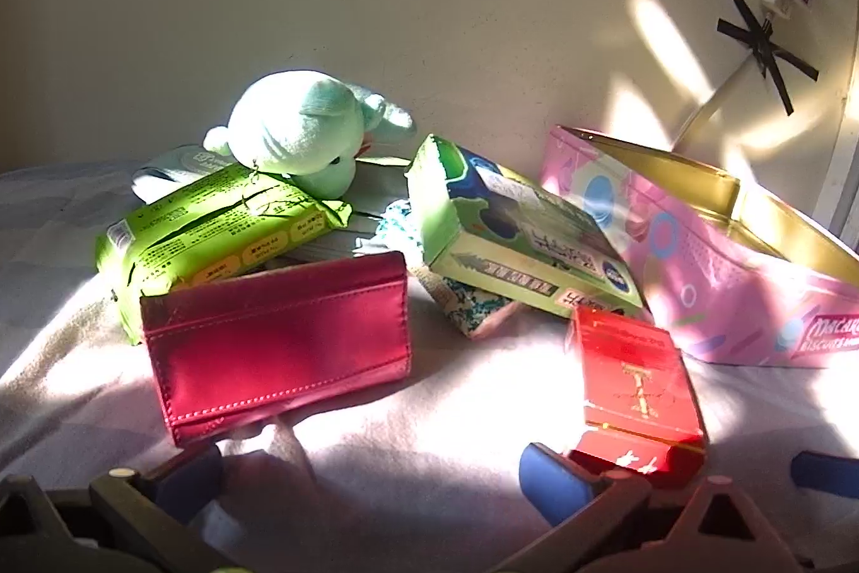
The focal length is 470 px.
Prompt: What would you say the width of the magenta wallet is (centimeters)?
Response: About 4.9 cm

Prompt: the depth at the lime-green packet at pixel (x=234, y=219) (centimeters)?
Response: About 22.4 cm

